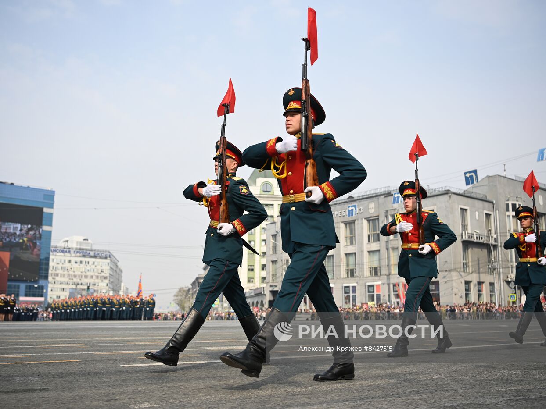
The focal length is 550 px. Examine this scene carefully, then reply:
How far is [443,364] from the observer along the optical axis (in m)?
5.88

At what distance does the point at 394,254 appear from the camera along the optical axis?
184 ft

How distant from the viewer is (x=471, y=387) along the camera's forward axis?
4134 millimetres

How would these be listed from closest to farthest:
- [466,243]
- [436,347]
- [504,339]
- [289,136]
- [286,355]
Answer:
[289,136] < [286,355] < [436,347] < [504,339] < [466,243]

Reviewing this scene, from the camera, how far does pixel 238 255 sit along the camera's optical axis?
592cm

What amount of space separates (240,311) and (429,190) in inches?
2133

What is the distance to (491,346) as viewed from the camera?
28.8 feet

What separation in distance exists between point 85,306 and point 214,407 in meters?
37.3

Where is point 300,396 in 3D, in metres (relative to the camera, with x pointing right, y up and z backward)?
(0.18, -1.29, -3.71)

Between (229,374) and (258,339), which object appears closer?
(258,339)

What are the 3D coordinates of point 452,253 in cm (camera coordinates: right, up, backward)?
(1690, -462, -5217)

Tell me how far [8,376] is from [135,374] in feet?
3.53

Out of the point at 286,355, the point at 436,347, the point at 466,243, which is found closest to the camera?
the point at 286,355

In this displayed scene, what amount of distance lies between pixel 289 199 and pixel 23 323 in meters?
22.0

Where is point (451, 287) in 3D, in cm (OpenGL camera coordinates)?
(1651, -768, -5135)

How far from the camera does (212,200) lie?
6.17 meters

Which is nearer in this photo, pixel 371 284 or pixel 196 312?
pixel 196 312

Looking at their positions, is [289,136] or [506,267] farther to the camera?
[506,267]

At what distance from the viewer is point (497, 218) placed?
2246 inches

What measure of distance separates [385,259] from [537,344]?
1891 inches

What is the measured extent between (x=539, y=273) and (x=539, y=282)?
0.15 m

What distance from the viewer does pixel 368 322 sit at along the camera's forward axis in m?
30.2

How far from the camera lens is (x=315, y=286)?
189 inches
